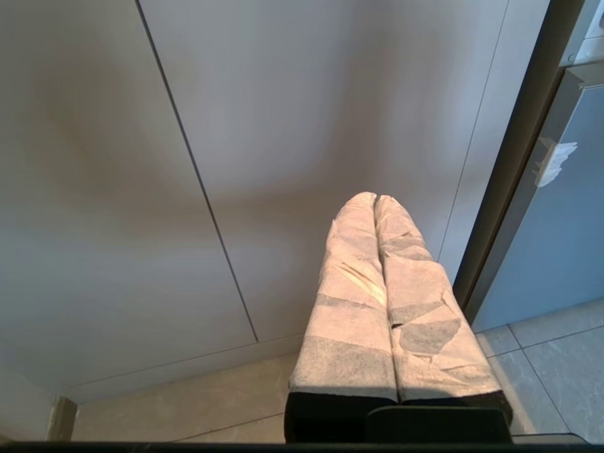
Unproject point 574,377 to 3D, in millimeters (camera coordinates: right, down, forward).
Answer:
(740, 411, 1059)

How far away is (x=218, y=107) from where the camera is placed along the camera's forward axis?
560 millimetres

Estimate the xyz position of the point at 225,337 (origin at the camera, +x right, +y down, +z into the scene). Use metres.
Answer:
(-0.185, 0.270, 1.025)

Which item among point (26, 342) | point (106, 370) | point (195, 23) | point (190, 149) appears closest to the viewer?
point (195, 23)

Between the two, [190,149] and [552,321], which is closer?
[190,149]

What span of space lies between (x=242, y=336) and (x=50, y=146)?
0.64 metres

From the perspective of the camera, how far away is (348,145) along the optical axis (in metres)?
0.65

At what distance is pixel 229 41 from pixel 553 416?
1.14 metres

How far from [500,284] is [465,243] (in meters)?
0.14

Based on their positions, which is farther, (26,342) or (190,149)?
(26,342)

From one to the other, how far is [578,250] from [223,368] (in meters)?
0.95

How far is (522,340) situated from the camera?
1.14 metres

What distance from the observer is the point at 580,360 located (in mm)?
1086

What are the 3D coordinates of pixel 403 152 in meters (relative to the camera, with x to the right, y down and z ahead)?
(0.172, -0.126, 0.690)

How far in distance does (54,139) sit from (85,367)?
2.097 feet

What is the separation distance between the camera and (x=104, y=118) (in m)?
0.54

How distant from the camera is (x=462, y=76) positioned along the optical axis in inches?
23.64

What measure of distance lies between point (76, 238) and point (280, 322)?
504mm

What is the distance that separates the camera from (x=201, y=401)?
109.8cm

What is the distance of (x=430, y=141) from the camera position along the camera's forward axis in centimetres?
68.2

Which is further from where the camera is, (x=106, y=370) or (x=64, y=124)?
(x=106, y=370)

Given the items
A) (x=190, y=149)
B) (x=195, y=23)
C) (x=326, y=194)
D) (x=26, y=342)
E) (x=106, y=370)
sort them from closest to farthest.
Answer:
(x=195, y=23) → (x=190, y=149) → (x=326, y=194) → (x=26, y=342) → (x=106, y=370)

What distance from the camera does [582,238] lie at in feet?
2.86
